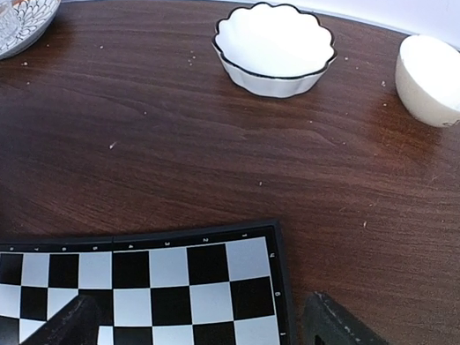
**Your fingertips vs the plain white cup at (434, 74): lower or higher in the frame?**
Lower

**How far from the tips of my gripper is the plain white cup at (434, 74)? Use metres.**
0.383

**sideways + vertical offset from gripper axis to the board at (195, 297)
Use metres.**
left 0.003, then down 0.101

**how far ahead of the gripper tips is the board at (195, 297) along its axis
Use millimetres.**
89

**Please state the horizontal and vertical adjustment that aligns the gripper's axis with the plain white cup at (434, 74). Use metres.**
right 0.294, then up 0.065

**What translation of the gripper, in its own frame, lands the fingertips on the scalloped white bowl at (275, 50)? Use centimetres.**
right 9.5, then up 6.5, then forward 30.7

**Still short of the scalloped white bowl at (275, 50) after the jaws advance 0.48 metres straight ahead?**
No

